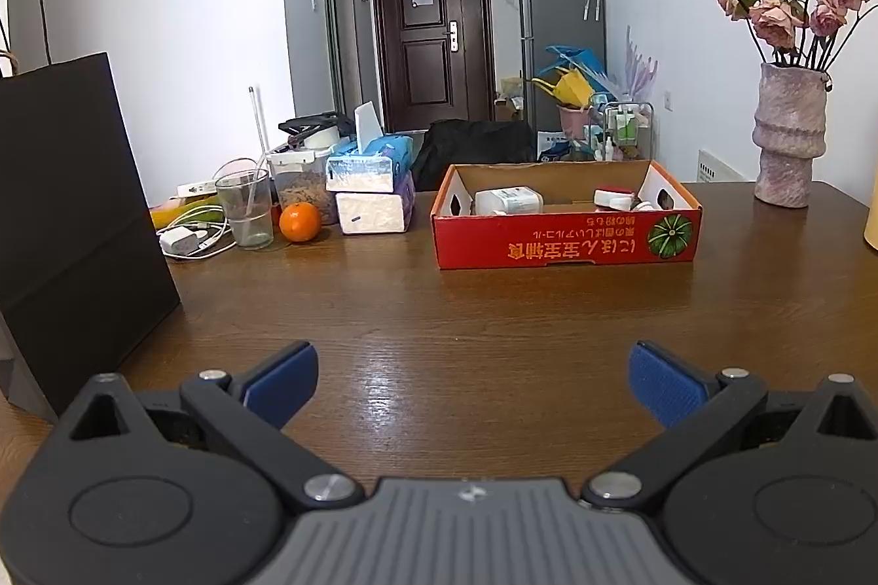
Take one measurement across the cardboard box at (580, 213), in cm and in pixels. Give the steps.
Actual size ≈ 33.2 cm
Edge pixels: (431, 218), (701, 209)
Size in pixels = √((701 - 431)² + (218 - 209)²) = 270 px
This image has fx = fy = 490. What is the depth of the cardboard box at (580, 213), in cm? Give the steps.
Depth = focal length · actual size / size in pixels = 490 · 33.2 / 270 = 60.3 cm
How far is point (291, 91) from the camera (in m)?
2.83
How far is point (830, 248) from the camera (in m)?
0.58
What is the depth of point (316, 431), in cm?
36.0
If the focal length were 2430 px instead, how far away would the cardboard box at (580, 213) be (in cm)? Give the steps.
Depth = focal length · actual size / size in pixels = 2430 · 33.2 / 270 = 298.8 cm
